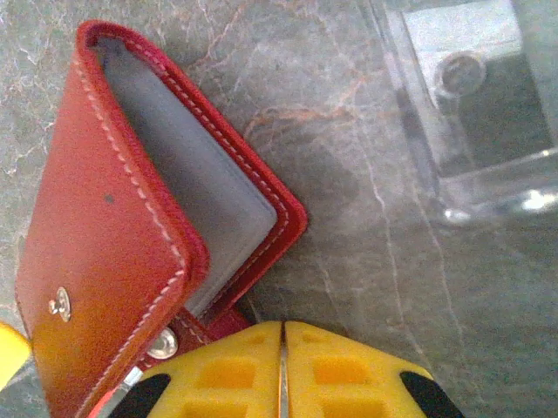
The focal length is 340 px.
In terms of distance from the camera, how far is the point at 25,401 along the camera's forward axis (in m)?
0.221

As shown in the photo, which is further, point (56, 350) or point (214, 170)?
point (56, 350)

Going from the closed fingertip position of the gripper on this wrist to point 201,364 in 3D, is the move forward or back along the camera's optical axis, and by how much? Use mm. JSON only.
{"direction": "back", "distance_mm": 25}

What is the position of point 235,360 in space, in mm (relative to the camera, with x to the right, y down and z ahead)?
(-10, 32, 71)

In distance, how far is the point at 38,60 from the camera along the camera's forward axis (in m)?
0.130

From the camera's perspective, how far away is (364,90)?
2.73 inches

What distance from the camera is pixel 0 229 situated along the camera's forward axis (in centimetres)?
18.4

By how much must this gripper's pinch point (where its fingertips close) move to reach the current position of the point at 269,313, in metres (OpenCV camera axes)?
(-0.004, -0.005, 0.002)

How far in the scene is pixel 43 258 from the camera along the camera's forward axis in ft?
0.330

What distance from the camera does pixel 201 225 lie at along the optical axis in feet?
0.258

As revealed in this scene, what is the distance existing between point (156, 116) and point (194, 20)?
0.101 feet

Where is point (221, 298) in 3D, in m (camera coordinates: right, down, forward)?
(-0.017, 0.025, 0.093)

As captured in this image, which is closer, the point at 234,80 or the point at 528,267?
the point at 528,267

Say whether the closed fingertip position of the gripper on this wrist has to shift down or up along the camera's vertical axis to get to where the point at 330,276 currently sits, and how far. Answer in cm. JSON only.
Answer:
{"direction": "up", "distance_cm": 1.8}

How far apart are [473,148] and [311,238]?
4.0cm

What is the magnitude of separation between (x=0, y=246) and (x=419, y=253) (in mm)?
221

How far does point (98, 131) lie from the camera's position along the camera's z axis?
6.8 cm

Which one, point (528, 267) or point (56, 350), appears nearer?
point (528, 267)

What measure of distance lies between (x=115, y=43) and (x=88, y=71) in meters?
0.014

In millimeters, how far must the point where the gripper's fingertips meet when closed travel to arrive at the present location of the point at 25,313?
96

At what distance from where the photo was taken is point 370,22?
6.6cm

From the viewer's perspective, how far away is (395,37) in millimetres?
64

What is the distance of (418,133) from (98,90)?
0.064 meters

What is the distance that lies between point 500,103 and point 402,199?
0.079 feet

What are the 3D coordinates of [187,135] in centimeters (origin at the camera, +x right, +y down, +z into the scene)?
(-2.2, -1.6, 7.7)
